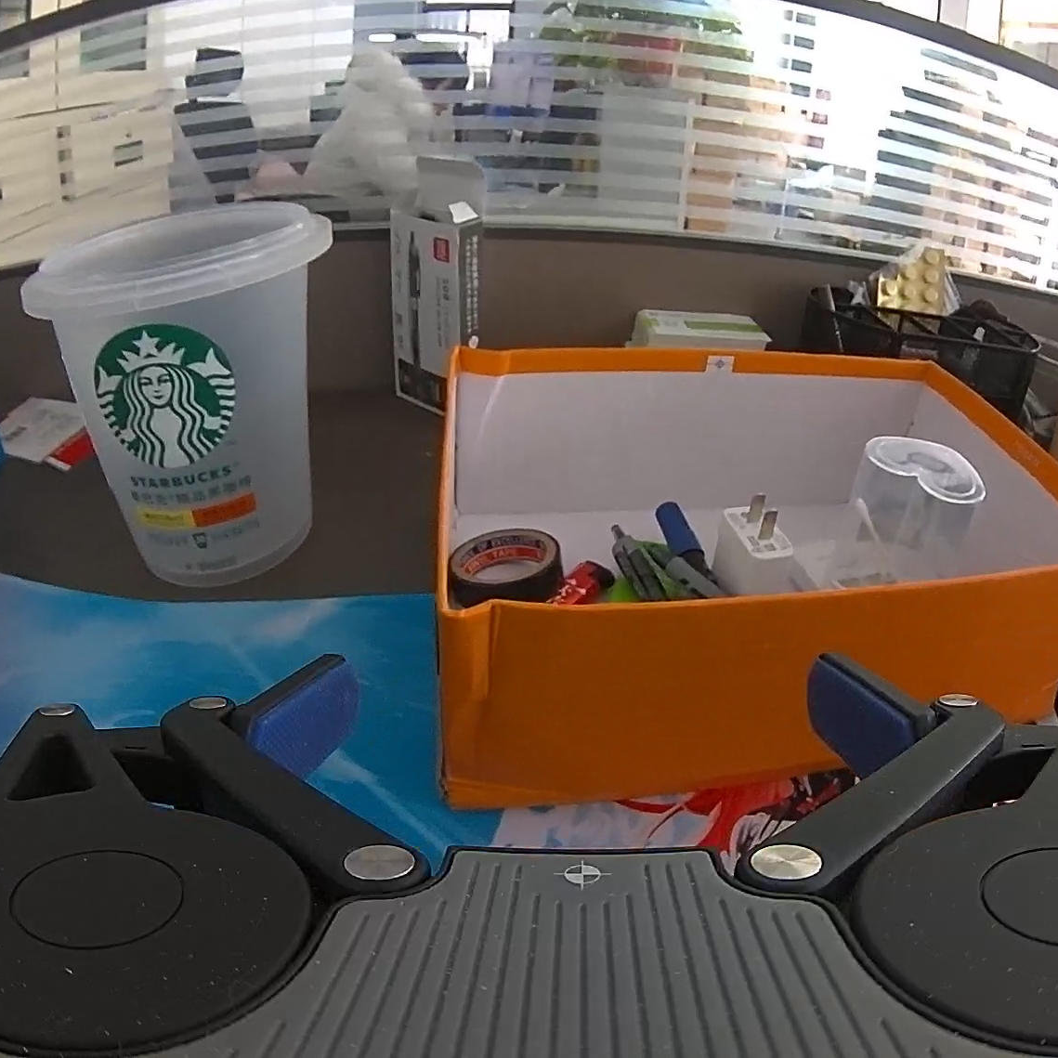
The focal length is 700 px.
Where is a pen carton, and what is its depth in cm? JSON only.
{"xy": [436, 316], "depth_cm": 46.3}
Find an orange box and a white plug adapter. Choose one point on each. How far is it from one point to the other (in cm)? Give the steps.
Orange box: pixel (770, 669), depth ≈ 21.0 cm
White plug adapter: pixel (756, 548), depth ≈ 29.9 cm
Difference in the image plane ≈ 3.5 cm
Depth difference = 29.9 - 21.0 = 8.9 cm
Straight-line distance = sqrt(difference in the image plane^2 + depth difference^2) = sqrt(3.5^2 + 8.9^2) = 9.6 cm
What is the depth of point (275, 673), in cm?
28.7
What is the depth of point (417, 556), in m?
0.37
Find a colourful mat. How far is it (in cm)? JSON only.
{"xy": [120, 659], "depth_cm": 27.5}
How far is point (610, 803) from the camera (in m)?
0.25
